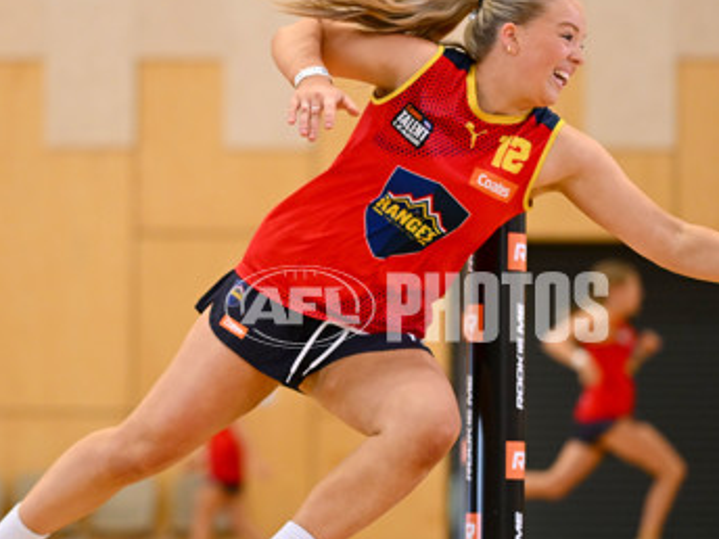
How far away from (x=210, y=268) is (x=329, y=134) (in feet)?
4.06

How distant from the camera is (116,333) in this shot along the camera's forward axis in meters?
23.1

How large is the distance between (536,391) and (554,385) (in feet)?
0.46

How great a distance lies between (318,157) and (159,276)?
137cm

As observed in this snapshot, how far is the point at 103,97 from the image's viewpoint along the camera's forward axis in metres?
23.3

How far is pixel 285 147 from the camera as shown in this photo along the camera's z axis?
23.2m

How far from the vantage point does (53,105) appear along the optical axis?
23.3 meters

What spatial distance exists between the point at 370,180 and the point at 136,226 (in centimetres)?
1556

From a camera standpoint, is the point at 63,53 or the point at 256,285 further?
the point at 63,53

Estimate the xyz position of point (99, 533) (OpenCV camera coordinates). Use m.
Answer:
(-1.76, 1.79, 22.58)

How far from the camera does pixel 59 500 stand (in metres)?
7.90

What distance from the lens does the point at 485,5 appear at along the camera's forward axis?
791 cm

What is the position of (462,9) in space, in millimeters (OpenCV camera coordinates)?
(253, -637, 8161)

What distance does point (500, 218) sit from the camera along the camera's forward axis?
7825 mm

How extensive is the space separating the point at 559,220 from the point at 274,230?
15398 millimetres

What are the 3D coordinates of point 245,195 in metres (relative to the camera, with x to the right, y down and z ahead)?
(-0.79, -0.52, 23.17)

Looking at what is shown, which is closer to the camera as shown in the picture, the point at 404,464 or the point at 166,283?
the point at 404,464

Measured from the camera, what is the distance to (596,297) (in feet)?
75.2

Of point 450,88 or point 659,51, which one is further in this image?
point 659,51

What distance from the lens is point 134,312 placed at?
75.8 feet

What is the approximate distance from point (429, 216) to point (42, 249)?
1577cm
